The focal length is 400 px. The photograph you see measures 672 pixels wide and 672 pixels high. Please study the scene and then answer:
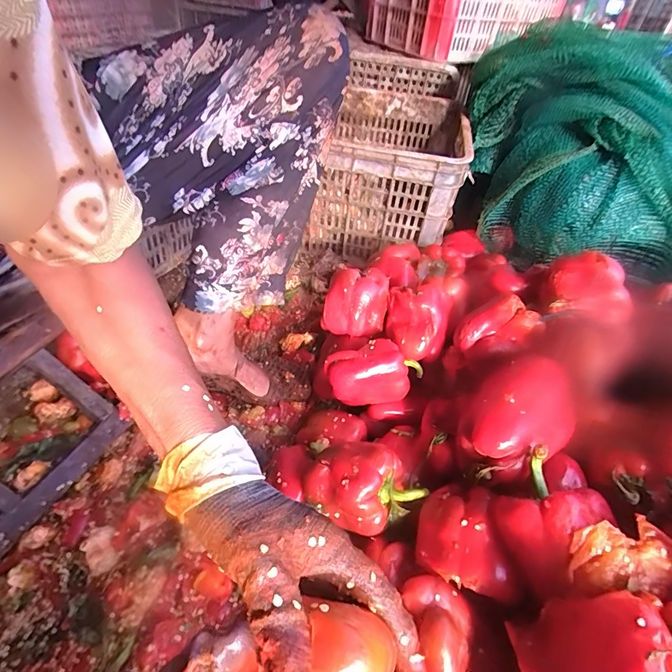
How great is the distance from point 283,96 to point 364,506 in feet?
1.33

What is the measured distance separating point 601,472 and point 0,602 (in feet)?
1.99

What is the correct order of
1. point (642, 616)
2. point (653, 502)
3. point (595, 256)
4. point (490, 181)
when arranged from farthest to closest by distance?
point (490, 181)
point (595, 256)
point (653, 502)
point (642, 616)

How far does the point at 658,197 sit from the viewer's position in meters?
0.65

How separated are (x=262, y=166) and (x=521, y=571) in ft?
1.48

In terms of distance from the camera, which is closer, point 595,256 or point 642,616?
point 642,616

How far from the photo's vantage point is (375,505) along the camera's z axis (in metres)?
0.39

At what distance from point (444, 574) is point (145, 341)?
31.1 cm

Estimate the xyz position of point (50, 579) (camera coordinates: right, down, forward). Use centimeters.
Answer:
(-28.8, 24.6, 40.4)

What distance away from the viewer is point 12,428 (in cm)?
52.9

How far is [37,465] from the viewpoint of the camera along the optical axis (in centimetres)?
47.8

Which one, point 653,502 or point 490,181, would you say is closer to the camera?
point 653,502

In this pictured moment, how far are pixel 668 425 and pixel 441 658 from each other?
278 millimetres

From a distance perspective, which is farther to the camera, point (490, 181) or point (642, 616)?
point (490, 181)

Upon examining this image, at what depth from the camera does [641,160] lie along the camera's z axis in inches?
25.23

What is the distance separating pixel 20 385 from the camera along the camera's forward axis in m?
0.60

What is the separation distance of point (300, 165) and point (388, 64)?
85.3 cm

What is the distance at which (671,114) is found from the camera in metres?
0.65

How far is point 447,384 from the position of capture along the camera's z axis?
55.7 cm

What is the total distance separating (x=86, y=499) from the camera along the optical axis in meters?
0.46

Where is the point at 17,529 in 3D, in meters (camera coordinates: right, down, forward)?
(-0.343, 0.209, 0.432)

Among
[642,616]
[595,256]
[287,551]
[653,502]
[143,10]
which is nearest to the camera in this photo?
[287,551]

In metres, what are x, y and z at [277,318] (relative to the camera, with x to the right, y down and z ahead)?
(-0.110, -0.032, 0.749)
